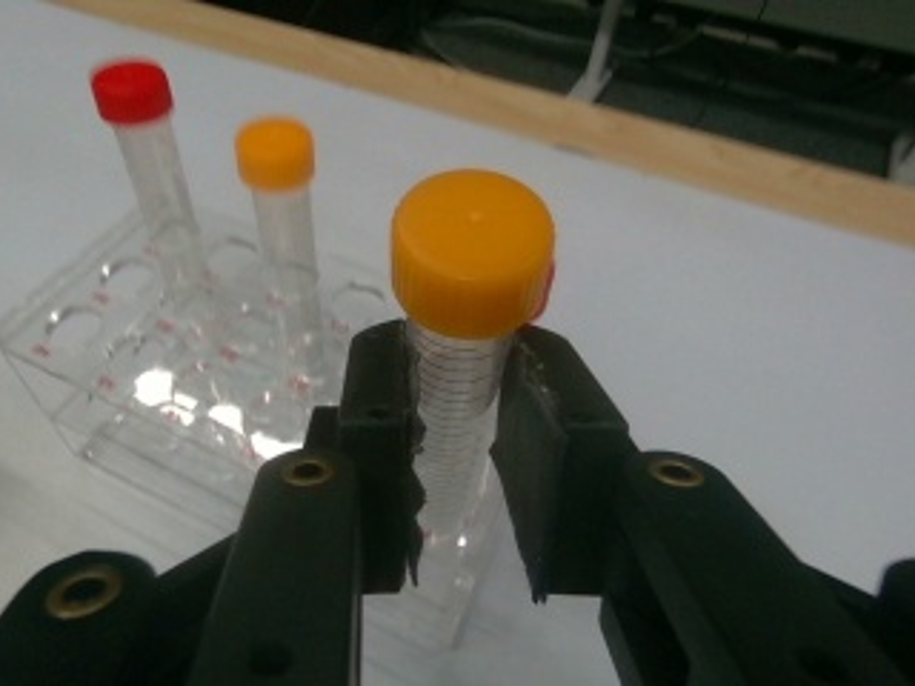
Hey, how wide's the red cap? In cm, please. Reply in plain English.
2.0cm
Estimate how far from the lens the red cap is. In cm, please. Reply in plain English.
Roughly 16.9cm from the viewpoint.
